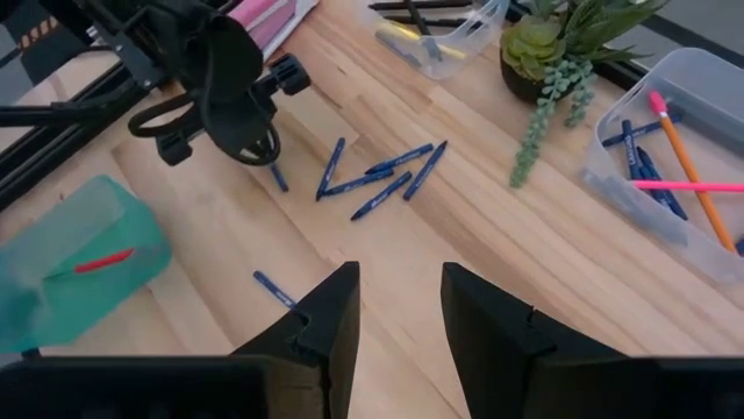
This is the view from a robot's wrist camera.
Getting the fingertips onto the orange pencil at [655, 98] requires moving 290 millimetres to the right, 29 millimetres up and 315 millimetres forward.
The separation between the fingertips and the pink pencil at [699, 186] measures 393 millimetres.
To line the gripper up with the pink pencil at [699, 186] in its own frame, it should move 303 millimetres to the right and 47 millimetres down.
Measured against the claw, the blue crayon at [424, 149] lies right.
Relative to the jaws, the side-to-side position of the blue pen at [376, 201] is 3 millimetres to the left.
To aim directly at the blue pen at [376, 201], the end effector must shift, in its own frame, down.
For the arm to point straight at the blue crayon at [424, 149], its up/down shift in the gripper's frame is 33 millimetres down.
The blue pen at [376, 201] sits 438 millimetres from the camera.
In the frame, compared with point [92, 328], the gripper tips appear higher.
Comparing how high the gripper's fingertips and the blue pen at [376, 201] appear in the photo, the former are lower.
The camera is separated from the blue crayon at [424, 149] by 449 millimetres.
